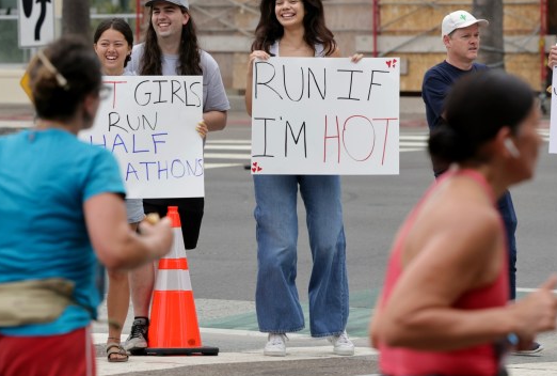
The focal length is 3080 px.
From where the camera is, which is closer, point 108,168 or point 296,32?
point 108,168

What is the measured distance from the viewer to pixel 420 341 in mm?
6810

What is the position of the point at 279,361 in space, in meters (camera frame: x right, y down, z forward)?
(0.00, 0.95, 16.81)

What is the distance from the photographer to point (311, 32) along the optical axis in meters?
17.6

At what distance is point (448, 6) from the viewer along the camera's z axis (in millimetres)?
63165

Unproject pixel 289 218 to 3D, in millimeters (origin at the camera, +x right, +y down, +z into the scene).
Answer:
(62, 169, 17125)

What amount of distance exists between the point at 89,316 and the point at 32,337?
0.94 ft

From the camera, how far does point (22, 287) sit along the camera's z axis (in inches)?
327

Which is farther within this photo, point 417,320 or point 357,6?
point 357,6

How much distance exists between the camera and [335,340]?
17282mm

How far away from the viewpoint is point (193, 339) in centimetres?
1719

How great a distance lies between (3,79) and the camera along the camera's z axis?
70.5 m

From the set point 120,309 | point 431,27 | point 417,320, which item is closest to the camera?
point 417,320

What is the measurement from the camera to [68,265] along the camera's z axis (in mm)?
8366

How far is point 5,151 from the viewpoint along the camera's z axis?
334 inches

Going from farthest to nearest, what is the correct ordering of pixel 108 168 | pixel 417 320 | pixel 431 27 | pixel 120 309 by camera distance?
pixel 431 27 → pixel 120 309 → pixel 108 168 → pixel 417 320

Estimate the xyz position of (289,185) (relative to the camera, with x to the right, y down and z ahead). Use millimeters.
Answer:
(63, -15, 17453)

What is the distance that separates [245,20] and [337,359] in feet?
166

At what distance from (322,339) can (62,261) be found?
33.6 ft

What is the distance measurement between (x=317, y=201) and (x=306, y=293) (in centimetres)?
481

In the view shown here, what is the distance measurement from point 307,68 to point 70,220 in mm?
9382

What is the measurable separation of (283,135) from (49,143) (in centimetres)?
935

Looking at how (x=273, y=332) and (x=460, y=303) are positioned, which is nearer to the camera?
(x=460, y=303)
